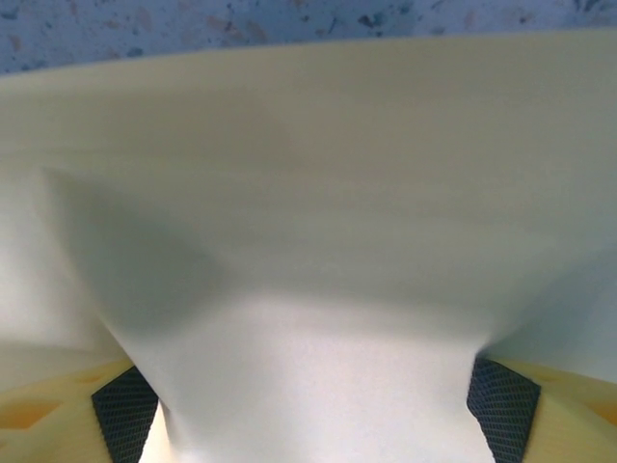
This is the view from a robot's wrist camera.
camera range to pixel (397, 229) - 7.4 cm
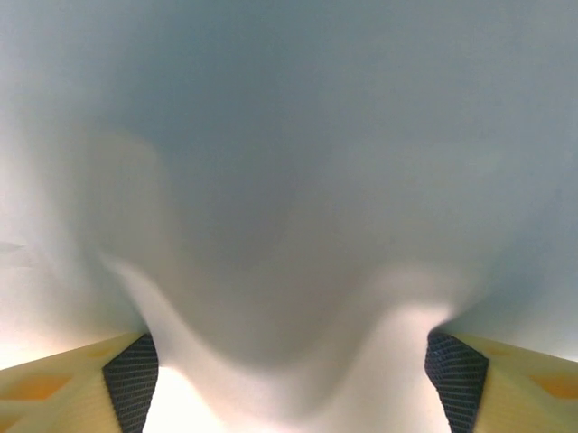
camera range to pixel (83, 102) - 6.6 cm
